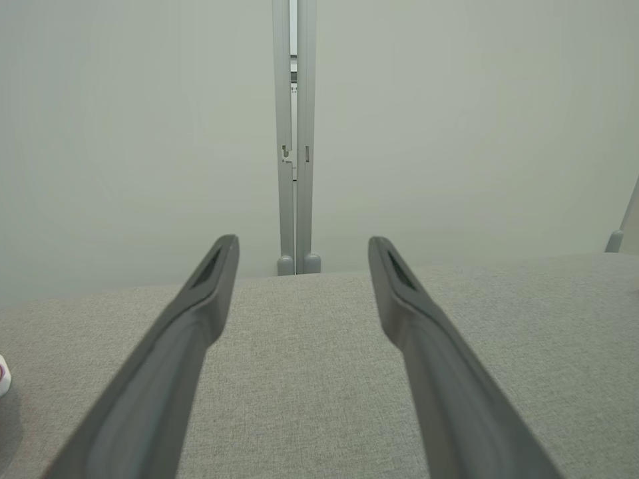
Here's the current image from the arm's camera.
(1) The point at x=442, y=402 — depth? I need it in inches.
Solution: about 2.5 inches
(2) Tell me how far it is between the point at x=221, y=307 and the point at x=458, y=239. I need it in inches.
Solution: about 35.1 inches
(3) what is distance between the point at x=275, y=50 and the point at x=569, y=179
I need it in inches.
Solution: about 32.3 inches
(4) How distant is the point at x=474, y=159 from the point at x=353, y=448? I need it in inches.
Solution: about 29.4 inches
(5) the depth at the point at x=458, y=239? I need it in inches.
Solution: about 34.8 inches
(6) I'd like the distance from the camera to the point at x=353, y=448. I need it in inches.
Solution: about 9.2 inches
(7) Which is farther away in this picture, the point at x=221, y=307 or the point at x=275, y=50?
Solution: the point at x=275, y=50
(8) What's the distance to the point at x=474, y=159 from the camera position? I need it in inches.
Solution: about 31.5 inches
